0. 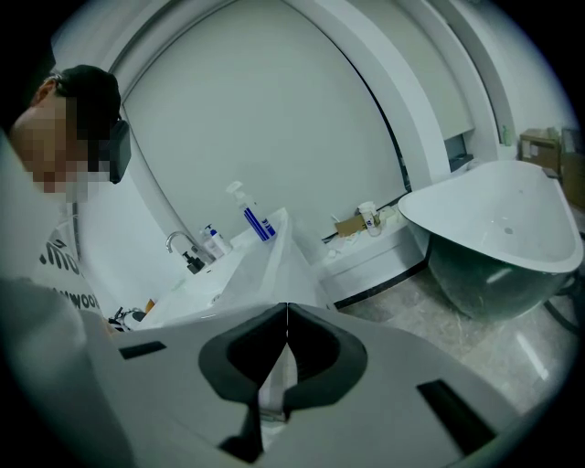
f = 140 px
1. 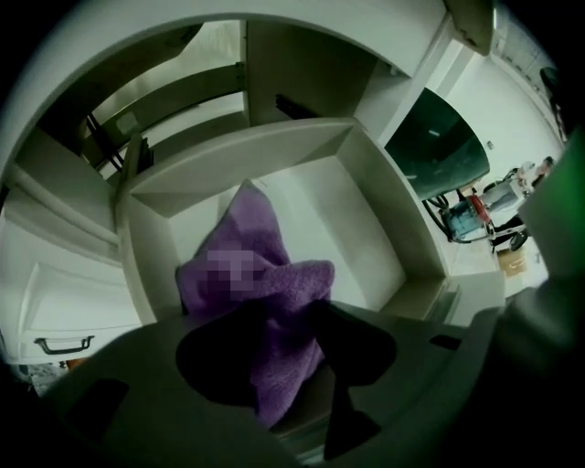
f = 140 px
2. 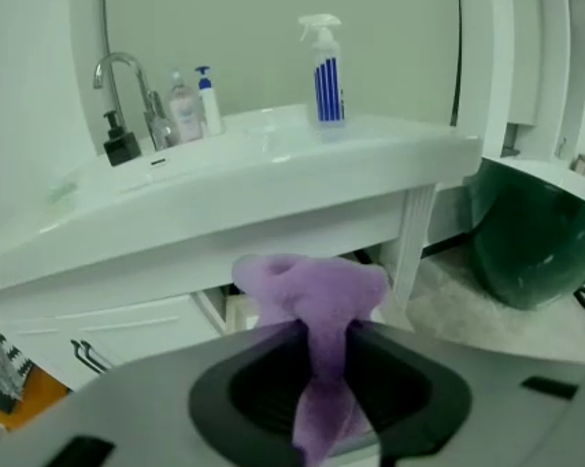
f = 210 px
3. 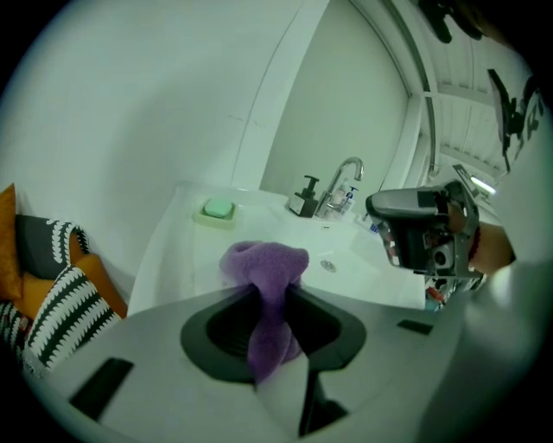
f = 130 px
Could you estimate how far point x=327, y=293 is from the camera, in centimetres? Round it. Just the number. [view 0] 86
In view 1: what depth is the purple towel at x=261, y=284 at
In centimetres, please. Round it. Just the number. 10
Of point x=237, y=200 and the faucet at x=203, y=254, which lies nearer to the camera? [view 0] point x=237, y=200
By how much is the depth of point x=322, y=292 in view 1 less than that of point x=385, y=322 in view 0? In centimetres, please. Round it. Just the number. 59
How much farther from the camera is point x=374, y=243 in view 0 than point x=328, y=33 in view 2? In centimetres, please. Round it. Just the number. 39
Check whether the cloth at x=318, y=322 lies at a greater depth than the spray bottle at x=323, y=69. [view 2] nope
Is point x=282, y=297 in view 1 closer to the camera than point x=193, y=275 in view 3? yep
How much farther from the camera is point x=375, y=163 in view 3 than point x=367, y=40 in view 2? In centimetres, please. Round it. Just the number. 41
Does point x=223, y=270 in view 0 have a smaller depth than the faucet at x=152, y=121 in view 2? nope
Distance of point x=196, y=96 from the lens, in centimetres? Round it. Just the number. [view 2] 43
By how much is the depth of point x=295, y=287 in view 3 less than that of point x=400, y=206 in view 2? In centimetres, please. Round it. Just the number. 13
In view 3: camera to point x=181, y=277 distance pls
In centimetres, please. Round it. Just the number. 12
